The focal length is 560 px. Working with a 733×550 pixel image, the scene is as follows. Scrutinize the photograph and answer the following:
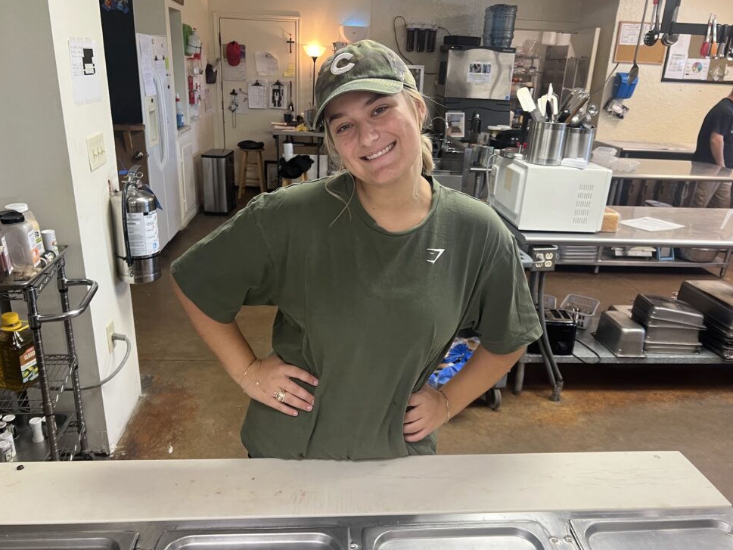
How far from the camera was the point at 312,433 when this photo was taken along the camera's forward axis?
44.5 inches

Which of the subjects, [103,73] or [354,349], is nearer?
[354,349]

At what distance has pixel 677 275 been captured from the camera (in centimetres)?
499

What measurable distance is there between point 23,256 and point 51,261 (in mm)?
92

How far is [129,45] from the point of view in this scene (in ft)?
13.4

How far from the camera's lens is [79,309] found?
188 cm

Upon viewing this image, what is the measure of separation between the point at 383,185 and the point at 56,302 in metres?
1.64

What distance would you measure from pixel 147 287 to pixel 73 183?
242 cm

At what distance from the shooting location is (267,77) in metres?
7.14

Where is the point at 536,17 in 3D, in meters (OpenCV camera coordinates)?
(2.15, -3.25, 7.04)

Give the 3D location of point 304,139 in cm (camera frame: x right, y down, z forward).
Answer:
(-77, -168, 693)

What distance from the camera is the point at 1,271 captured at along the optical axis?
170 cm

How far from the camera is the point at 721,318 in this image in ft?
10.3

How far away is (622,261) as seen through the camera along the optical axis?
4.79 metres

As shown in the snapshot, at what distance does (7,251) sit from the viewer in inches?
67.6

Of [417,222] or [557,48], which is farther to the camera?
[557,48]

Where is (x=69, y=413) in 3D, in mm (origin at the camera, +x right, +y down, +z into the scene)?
(-1212, 565, 2281)

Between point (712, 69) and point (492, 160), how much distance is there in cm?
465

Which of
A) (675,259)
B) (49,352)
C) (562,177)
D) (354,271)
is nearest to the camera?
(354,271)

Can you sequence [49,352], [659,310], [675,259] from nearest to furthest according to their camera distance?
1. [49,352]
2. [659,310]
3. [675,259]

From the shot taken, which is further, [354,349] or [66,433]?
[66,433]

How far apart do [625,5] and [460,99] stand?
6.51 feet

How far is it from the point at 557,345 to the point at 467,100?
4.36 metres
